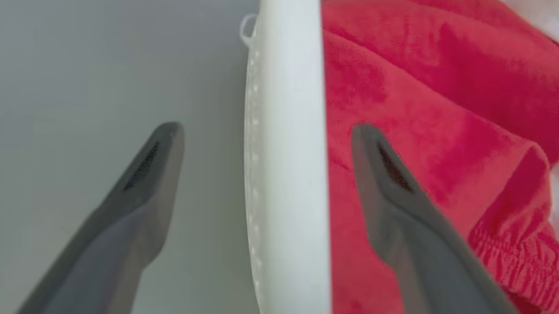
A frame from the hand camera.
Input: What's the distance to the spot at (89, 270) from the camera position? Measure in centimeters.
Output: ~6.6cm
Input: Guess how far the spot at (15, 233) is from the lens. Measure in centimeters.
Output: ~20.5cm
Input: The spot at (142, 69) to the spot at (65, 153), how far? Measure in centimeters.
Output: ~5.8cm
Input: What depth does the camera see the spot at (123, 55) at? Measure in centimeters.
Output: ~20.9cm
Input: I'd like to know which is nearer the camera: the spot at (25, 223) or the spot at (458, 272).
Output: The spot at (458, 272)
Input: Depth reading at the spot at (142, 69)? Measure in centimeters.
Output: ~21.1cm
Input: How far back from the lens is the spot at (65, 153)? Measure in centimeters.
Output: ~20.9cm
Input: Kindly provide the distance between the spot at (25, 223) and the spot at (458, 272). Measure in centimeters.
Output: ~20.5cm
